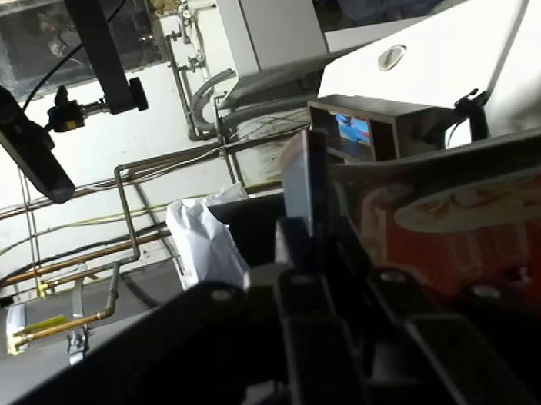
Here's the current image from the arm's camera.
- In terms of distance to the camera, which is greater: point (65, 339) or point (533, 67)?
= point (65, 339)
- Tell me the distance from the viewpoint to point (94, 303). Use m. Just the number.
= 1.79
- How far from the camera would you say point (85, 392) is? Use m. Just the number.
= 0.09
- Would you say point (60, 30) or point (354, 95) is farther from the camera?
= point (60, 30)
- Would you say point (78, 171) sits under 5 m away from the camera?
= Yes.
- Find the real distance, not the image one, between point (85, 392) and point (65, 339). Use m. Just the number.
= 1.46
